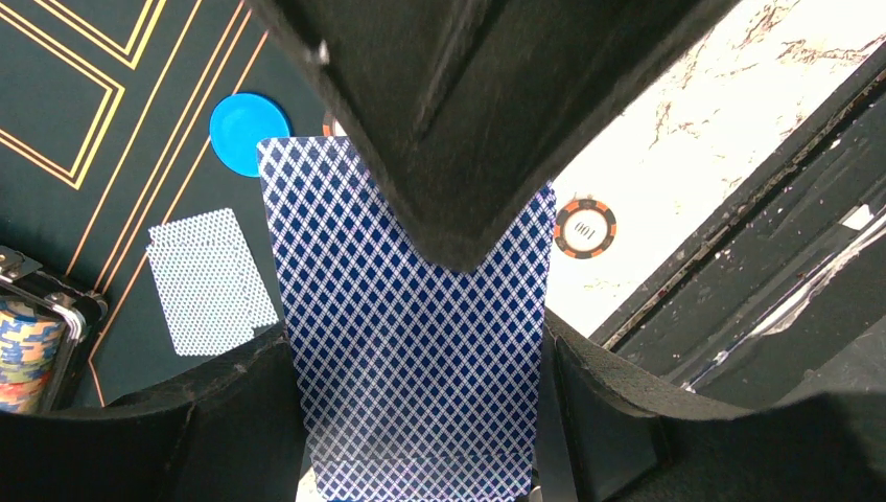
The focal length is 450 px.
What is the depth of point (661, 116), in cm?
27.2
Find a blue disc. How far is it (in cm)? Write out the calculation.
Location: (248, 120)
Edge pixels: (221, 160), (269, 100)
Apparent size = √((269 − 221)² + (160 − 100)²) = 77 px
Physical size ≈ 4.9 cm
Depth = focal length × physical size ÷ apparent size = 450 × 4.9 ÷ 77 = 28.6 cm
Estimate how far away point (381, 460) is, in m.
0.126
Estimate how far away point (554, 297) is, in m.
0.316
